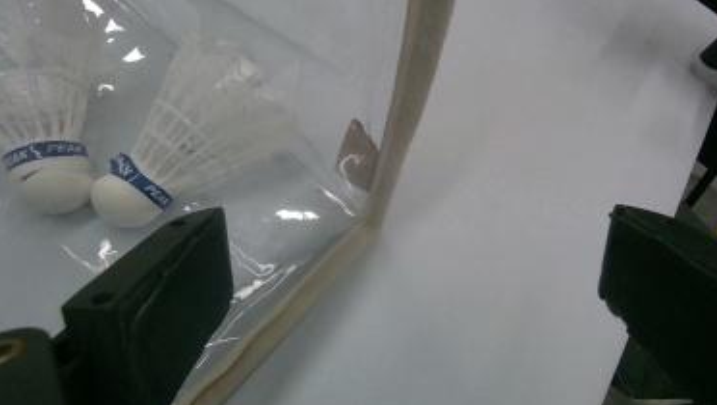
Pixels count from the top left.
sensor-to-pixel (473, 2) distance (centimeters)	33
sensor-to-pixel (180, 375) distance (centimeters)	7
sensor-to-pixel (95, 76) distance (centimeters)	21
